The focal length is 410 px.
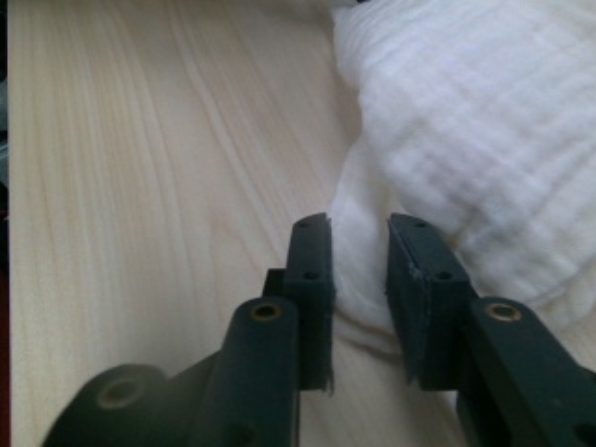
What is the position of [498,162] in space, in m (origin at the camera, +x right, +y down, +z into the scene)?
(0.041, -0.013, 0.081)

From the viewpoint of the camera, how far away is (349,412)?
9.9 cm

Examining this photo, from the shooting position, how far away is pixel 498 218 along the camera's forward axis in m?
0.080

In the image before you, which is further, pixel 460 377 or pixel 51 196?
pixel 51 196

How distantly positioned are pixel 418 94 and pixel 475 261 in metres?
0.040

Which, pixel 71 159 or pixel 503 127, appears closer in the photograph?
pixel 503 127

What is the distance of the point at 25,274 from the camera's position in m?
0.141

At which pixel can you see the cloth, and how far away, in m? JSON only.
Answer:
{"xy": [533, 140], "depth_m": 0.081}

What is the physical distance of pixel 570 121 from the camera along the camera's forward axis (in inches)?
3.19

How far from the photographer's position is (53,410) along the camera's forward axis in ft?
0.379

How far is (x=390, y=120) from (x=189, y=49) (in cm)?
12.7

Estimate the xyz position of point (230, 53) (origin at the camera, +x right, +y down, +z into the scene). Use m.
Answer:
(-0.029, -0.074, 0.176)

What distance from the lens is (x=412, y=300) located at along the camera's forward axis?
0.239 feet

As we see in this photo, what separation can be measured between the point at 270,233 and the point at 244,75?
76 mm

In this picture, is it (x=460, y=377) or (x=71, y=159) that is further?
(x=71, y=159)

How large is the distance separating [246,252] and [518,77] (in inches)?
3.42

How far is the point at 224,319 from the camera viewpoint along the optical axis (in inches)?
4.63

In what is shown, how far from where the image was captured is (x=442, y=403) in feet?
0.309
